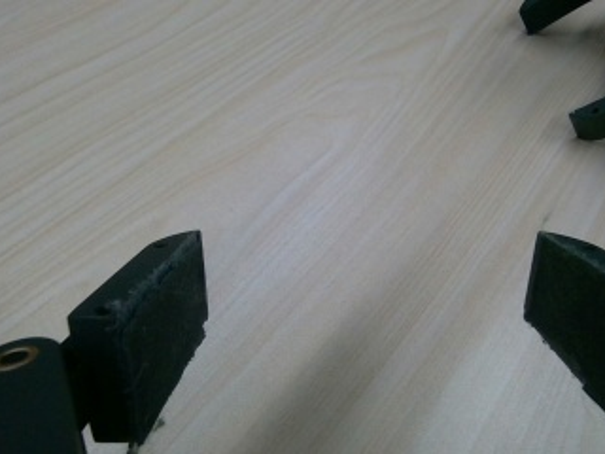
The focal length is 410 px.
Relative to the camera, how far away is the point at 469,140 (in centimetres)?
21.2

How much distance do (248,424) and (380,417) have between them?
0.154 ft

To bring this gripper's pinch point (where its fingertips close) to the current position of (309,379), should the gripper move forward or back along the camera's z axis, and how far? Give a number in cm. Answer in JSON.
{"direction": "forward", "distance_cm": 4.0}

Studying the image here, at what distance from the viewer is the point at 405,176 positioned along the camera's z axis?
199mm

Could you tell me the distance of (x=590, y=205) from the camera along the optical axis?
0.637 ft

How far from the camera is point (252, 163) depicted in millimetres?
200

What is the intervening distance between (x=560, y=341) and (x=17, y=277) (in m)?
0.187

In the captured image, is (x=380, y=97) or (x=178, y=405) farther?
(x=380, y=97)

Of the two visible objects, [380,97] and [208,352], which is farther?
[380,97]

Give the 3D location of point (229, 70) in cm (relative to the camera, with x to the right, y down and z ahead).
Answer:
(-4.0, -8.7, 23.1)

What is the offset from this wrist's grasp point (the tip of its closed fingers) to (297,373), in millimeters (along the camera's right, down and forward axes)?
(-20, 48, 41)

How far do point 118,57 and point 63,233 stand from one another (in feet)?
0.367

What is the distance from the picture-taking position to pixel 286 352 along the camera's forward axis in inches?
6.14

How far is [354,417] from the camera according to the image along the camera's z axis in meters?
0.145

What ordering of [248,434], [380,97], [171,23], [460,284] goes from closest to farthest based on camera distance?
[248,434], [460,284], [380,97], [171,23]

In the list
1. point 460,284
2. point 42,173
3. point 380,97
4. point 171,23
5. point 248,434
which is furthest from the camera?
point 171,23

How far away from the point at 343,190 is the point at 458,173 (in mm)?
60

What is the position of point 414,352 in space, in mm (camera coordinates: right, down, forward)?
(44, 49, 157)

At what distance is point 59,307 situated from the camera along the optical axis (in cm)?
16.3

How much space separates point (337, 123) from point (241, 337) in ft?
0.391

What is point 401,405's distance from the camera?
147mm

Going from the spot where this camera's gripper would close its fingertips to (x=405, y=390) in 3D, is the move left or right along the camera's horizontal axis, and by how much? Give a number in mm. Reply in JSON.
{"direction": "right", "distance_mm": 20}

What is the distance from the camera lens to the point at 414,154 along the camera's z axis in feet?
0.676

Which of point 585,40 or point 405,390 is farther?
point 585,40

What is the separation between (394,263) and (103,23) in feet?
0.723

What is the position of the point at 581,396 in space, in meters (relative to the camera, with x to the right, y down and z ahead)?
(0.108, 0.065, 0.150)

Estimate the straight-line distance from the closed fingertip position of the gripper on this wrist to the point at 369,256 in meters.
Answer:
0.067
